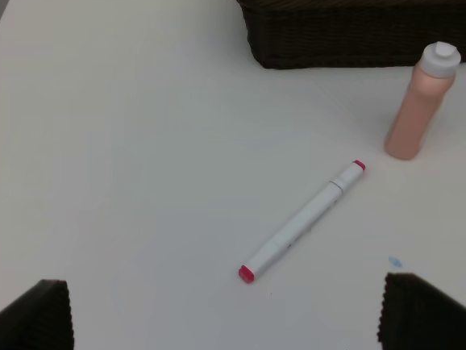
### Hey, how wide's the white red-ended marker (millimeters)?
16 mm

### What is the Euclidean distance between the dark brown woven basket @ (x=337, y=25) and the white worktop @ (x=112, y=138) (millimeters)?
232 mm

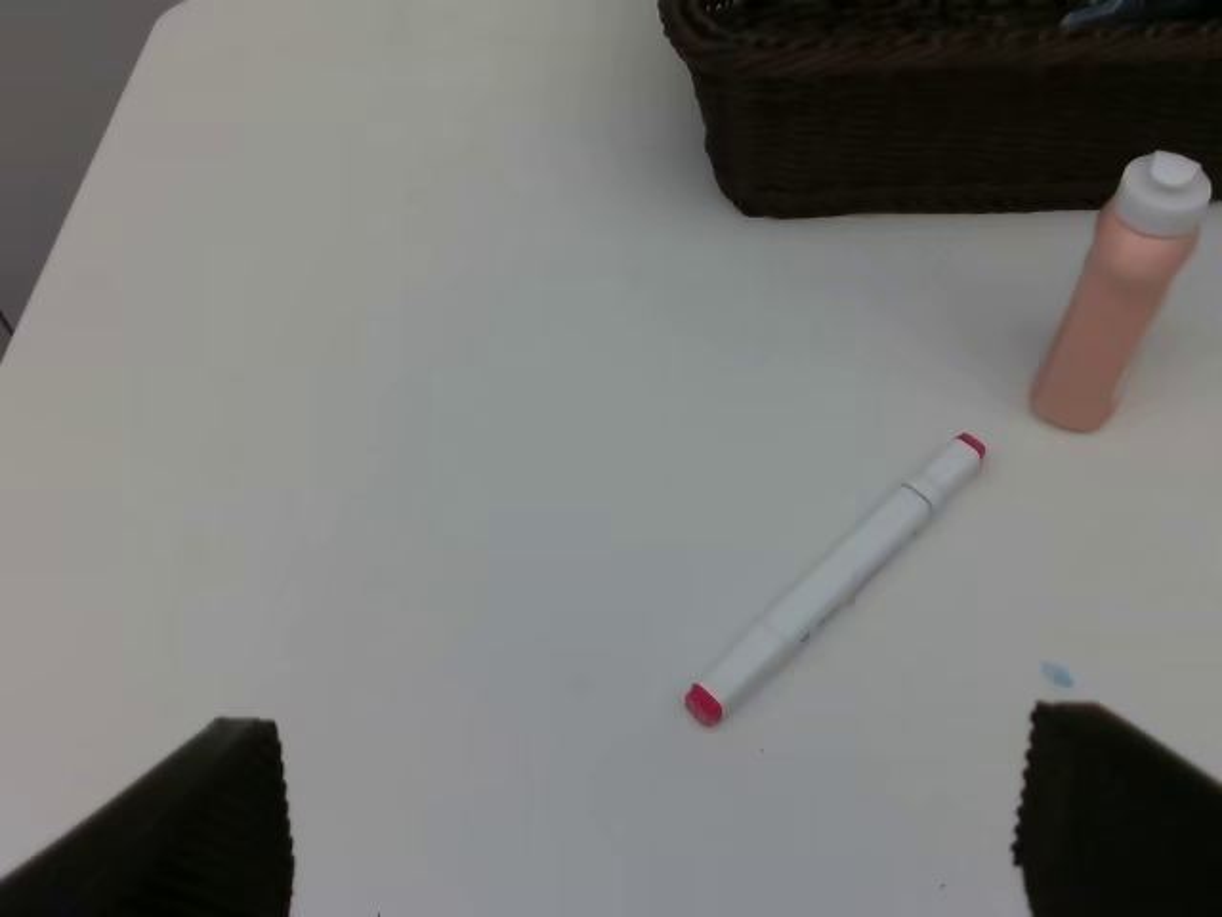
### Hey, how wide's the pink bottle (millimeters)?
27 mm

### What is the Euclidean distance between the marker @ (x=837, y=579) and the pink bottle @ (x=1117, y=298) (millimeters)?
127 mm

